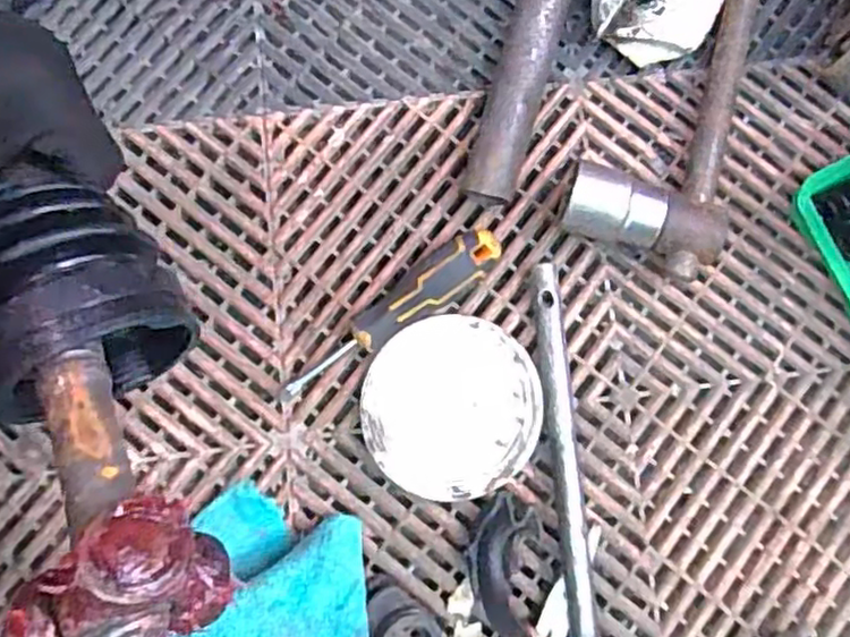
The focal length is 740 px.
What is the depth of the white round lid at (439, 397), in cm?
43.8
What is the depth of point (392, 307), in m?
0.422
